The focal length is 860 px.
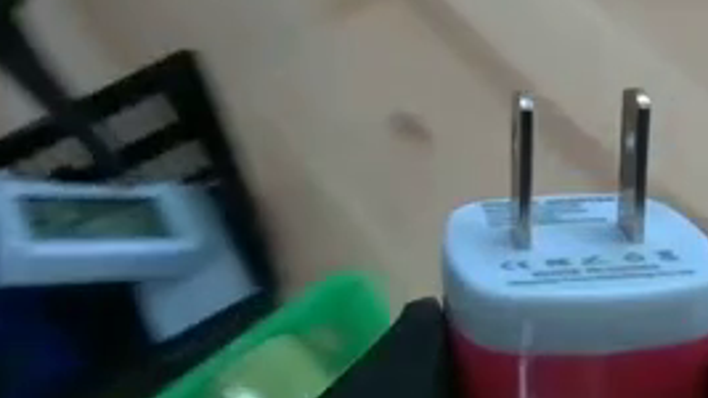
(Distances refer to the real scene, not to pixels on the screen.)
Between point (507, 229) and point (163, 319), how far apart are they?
0.21 metres

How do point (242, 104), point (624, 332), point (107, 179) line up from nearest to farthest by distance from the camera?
point (624, 332) → point (107, 179) → point (242, 104)

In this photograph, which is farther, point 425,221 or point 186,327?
point 425,221

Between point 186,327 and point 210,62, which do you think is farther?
point 210,62

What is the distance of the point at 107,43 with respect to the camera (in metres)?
0.42

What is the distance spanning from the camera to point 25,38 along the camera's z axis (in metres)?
0.29

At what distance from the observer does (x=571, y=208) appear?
10.1 centimetres

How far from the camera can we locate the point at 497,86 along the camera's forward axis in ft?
1.11

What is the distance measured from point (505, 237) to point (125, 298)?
0.23 meters

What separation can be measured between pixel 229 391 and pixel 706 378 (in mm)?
170

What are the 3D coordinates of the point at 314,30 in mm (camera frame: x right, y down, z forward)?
(-15, -73, 385)

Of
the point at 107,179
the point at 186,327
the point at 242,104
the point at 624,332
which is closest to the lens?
the point at 624,332

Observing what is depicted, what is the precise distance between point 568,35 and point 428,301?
26.0 cm

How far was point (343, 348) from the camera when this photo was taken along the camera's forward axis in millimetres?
244

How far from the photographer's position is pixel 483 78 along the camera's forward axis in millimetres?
344

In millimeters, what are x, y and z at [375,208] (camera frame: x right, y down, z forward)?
(9, 3, 327)

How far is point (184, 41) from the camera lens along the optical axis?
40.7 centimetres

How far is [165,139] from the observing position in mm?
340

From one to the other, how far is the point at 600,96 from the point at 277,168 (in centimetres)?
13.0

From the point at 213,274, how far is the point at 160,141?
0.06 m

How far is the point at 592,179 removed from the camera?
30.4 cm

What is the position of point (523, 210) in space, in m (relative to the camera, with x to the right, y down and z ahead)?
(0.019, 0.001, 0.096)
